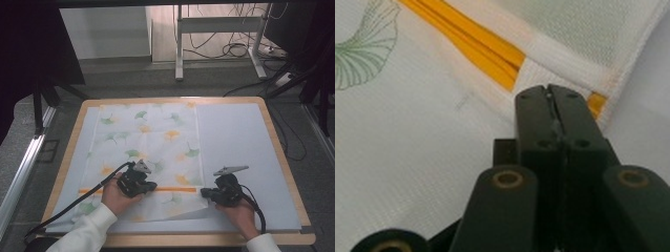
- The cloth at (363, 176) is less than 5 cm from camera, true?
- No
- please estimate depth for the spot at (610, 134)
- Roughly 10.7 cm
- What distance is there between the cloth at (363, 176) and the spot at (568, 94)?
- Roughly 7.9 cm
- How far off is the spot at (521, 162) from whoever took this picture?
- Roughly 7.6 cm
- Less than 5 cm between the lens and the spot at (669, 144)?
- No
